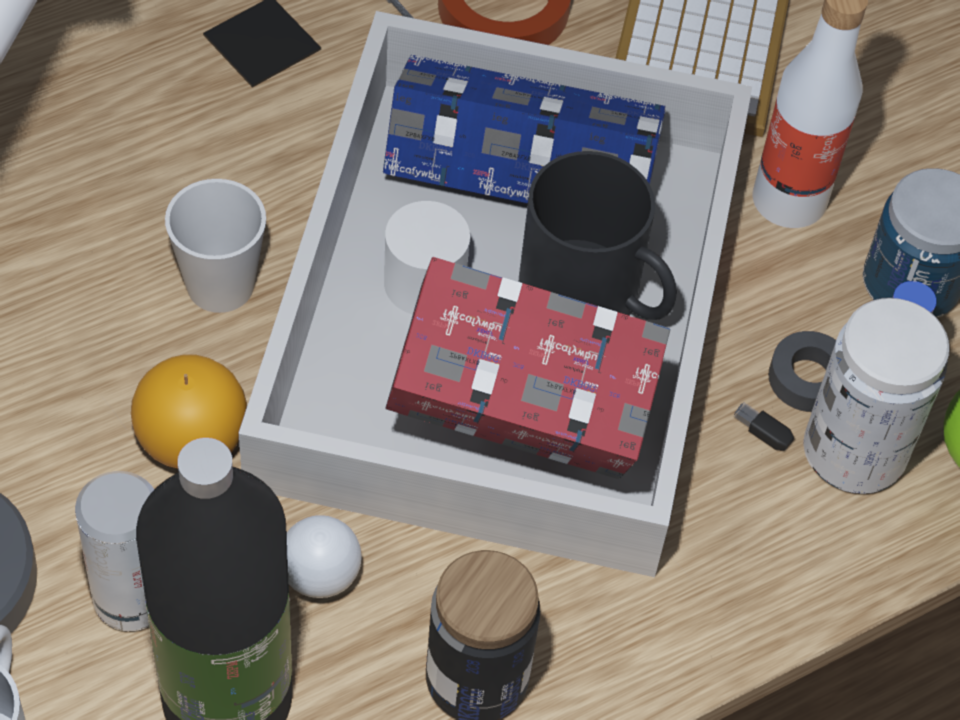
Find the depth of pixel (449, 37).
approximately 5.6 ft

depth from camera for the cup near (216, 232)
approximately 5.4 ft

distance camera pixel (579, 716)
approximately 4.9 ft

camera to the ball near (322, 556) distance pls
approximately 4.9 ft

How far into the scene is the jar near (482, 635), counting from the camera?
approximately 4.5 ft

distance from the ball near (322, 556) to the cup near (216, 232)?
approximately 1.0 ft

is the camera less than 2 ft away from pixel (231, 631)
no

